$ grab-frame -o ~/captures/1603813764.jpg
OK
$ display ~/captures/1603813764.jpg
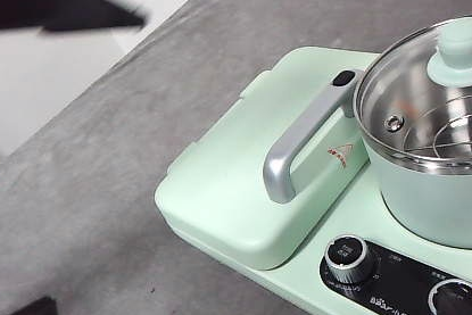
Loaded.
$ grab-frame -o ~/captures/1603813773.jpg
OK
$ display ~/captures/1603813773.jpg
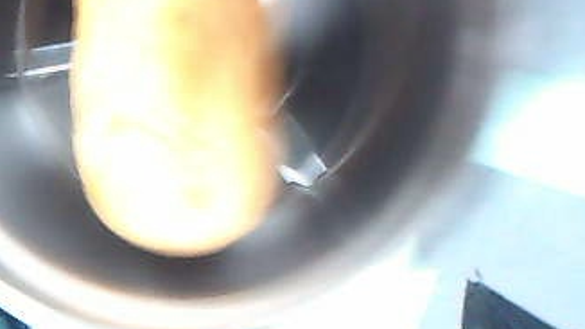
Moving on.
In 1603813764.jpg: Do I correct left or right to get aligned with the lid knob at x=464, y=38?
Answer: right
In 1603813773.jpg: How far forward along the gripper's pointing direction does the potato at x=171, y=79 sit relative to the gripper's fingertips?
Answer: 7.3 cm
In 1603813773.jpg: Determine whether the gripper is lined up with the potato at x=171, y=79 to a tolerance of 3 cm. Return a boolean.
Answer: true
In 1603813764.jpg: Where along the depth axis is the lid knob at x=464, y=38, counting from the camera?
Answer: 32.3 cm
